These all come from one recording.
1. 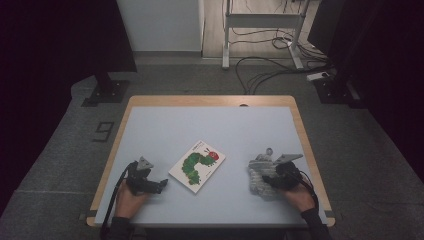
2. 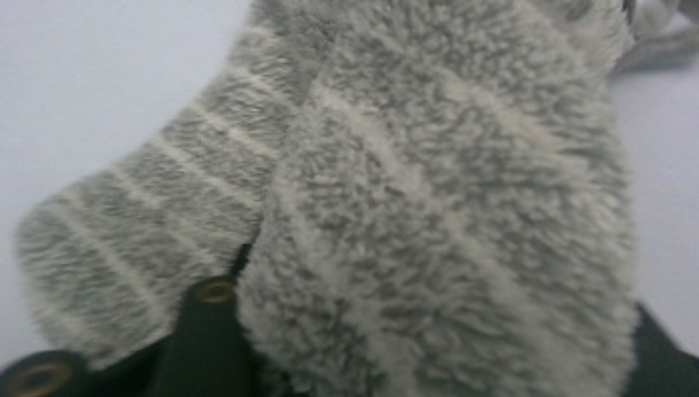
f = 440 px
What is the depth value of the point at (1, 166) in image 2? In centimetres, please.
13.7cm.
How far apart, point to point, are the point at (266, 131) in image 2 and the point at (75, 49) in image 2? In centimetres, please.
8.5cm.
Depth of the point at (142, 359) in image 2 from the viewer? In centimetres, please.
7.0cm.
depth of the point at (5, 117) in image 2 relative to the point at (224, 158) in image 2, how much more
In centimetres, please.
2.0cm.
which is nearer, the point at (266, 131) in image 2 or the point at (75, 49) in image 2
The point at (266, 131) in image 2.
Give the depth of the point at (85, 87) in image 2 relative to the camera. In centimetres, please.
14.6cm.
